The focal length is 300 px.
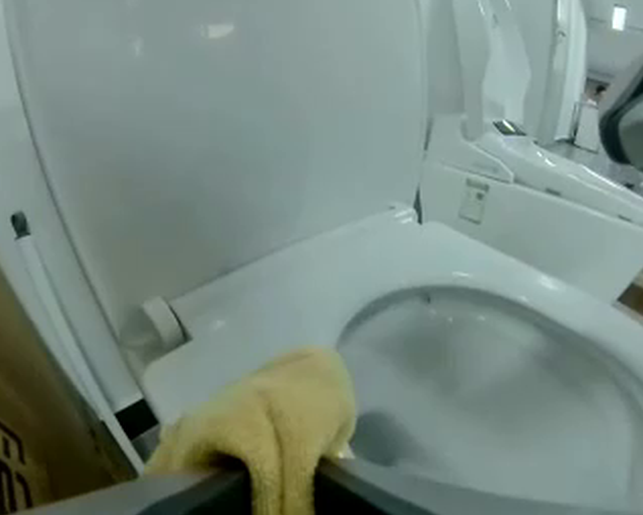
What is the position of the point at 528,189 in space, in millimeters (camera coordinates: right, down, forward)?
(464, -162, 643)

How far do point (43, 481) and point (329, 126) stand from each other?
0.342 meters

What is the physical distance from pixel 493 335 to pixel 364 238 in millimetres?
180

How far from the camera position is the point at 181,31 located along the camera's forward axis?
5.81 inches

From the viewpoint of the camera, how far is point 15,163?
0.241 meters

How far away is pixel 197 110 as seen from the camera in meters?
0.169

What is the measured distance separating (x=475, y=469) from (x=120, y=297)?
384 mm

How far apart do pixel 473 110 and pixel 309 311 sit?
0.708 meters

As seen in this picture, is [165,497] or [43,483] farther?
[43,483]

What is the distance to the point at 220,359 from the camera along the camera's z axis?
0.541ft

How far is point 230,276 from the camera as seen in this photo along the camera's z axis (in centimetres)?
21.8

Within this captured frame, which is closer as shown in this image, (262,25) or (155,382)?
(155,382)

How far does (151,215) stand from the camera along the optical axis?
16.5 centimetres

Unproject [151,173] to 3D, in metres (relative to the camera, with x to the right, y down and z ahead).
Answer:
(-0.095, -0.051, 0.158)

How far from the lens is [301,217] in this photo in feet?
0.852

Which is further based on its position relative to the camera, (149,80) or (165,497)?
(149,80)

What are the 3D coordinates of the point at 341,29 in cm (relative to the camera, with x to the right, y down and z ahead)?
(2.1, -18.9, 23.2)

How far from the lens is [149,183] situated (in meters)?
0.159

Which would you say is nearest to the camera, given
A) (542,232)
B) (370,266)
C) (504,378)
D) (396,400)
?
(370,266)

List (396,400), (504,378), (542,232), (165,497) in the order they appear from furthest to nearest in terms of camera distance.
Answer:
(542,232) → (396,400) → (504,378) → (165,497)

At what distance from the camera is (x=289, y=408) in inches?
3.74

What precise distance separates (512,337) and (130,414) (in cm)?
60.9

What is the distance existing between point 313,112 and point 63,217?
0.620 feet
